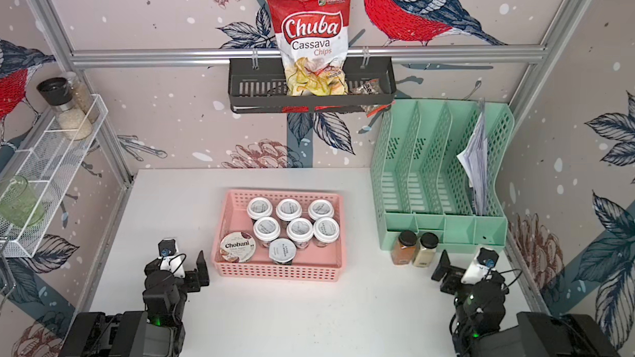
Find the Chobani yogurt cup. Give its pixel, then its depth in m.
(237, 247), 0.994 m
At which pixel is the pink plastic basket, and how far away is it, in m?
(265, 234), 0.997 m
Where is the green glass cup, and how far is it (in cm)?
(13, 196), 70.3 cm
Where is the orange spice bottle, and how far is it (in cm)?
(400, 255), 97.7 cm
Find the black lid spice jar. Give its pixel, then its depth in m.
(57, 91), 0.796 m
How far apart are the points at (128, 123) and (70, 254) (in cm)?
41.5
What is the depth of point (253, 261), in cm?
102.1
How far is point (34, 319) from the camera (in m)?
0.846
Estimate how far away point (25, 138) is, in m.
0.809
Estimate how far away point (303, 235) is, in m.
0.983
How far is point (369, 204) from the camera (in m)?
1.154
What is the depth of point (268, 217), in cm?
102.7
